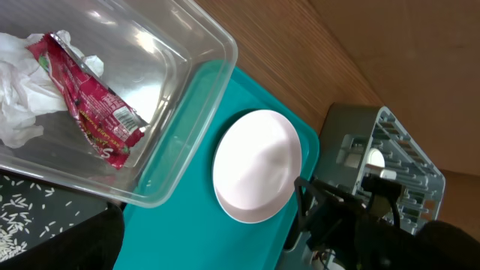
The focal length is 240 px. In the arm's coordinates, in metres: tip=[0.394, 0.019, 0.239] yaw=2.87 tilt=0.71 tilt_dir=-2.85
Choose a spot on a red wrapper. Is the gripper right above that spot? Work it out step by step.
Red wrapper: at (102, 113)
Spot straight below the gripper: (125, 148)
Error right in the picture ≈ -0.021 m
Error up in the picture ≈ 0.040 m
Picture right, in the arm's axes = (cos(yaw), sin(yaw)) = (cos(2.87), sin(2.87)) = (-0.963, 0.268)
Picture up, in the arm's axes = (-sin(yaw), cos(yaw)) = (-0.268, -0.963)
Move = error right × picture right + error up × picture up = -0.021 × (-0.963, 0.268) + 0.040 × (-0.268, -0.963) = (0.010, -0.044) m
Target = tip + move = (0.394, 0.019) + (0.010, -0.044) = (0.404, -0.025) m
Distance to move = √(0.010² + (-0.044)²) = 0.045 m
Lined up (within 0.02 m)? 0.045 ≥ 0.02, so no
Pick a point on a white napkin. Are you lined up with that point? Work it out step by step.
White napkin: at (31, 96)
Spot straight below the gripper: (125, 148)
Error right in the picture ≈ -0.076 m
Error up in the picture ≈ 0.054 m
Picture right, in the arm's axes = (cos(yaw), sin(yaw)) = (cos(2.87), sin(2.87)) = (-0.963, 0.268)
Picture up, in the arm's axes = (-sin(yaw), cos(yaw)) = (-0.268, -0.963)
Move = error right × picture right + error up × picture up = -0.076 × (-0.963, 0.268) + 0.054 × (-0.268, -0.963) = (0.059, -0.072) m
Target = tip + move = (0.394, 0.019) + (0.059, -0.072) = (0.453, -0.053) m
Distance to move = √(0.059² + (-0.072)²) = 0.093 m
Lined up (within 0.02 m)? 0.093 ≥ 0.02, so no
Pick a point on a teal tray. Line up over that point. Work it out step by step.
Teal tray: at (184, 235)
Spot straight below the gripper: (125, 148)
Error right in the picture ≈ 0.079 m
Error up in the picture ≈ -0.138 m
Picture right, in the arm's axes = (cos(yaw), sin(yaw)) = (cos(2.87), sin(2.87)) = (-0.963, 0.268)
Picture up, in the arm's axes = (-sin(yaw), cos(yaw)) = (-0.268, -0.963)
Move = error right × picture right + error up × picture up = 0.079 × (-0.963, 0.268) + (-0.138) × (-0.268, -0.963) = (-0.039, 0.154) m
Target = tip + move = (0.394, 0.019) + (-0.039, 0.154) = (0.355, 0.173) m
Distance to move = √((-0.039)² + 0.154²) = 0.159 m
Lined up before moving (within 0.02 m)? 0.159 ≥ 0.02, so no
